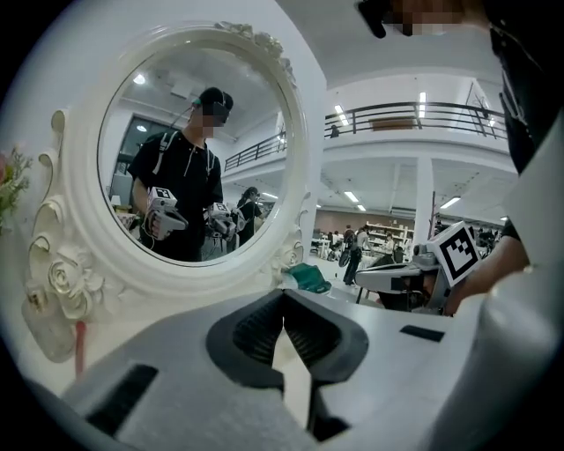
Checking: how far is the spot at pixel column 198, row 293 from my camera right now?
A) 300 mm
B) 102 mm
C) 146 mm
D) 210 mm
D
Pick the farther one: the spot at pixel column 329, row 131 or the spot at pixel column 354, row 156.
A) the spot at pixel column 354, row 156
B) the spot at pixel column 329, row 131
B
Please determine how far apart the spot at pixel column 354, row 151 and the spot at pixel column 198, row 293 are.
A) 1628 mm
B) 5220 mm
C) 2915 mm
C
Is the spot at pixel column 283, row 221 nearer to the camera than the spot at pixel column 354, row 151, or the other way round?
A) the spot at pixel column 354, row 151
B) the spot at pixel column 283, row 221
B
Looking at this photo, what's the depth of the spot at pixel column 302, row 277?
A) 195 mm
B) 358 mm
B
